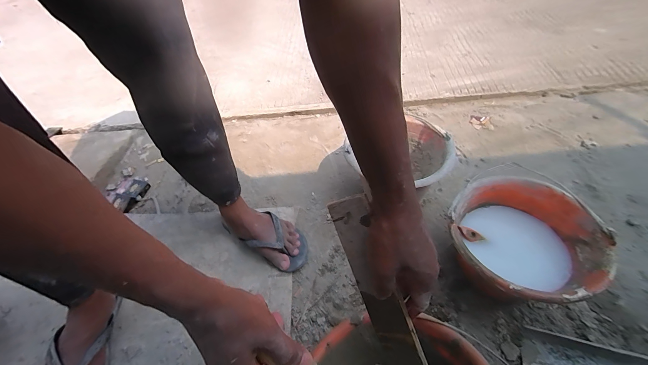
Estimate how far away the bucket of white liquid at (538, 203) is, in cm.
52.4
